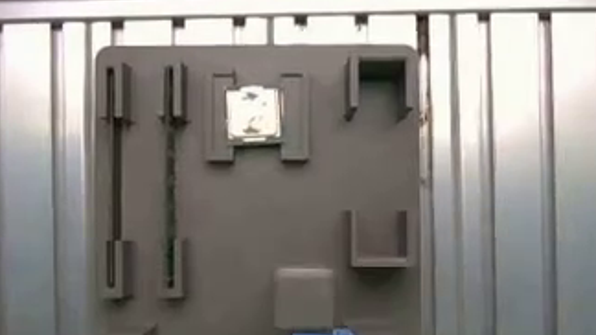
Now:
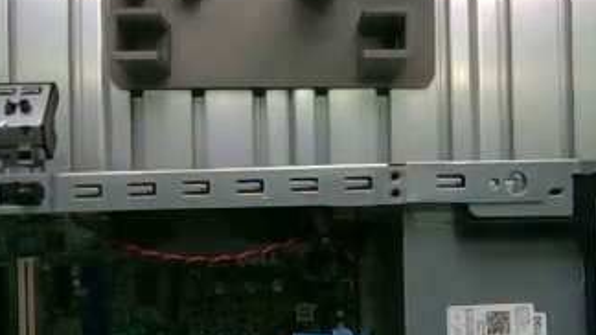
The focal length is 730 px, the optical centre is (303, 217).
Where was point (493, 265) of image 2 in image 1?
out of view
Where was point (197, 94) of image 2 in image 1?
out of view
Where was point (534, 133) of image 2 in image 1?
out of view
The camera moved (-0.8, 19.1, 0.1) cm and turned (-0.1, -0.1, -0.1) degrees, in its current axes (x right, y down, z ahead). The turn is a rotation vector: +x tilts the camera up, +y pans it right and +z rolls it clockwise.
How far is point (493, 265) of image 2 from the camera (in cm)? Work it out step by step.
Match in image 1: out of view, so can't triangulate
Depth by eye ≈ 31.1 cm
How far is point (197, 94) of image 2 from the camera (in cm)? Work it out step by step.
Match in image 1: out of view, so can't triangulate
Depth by eye ≈ 47.3 cm
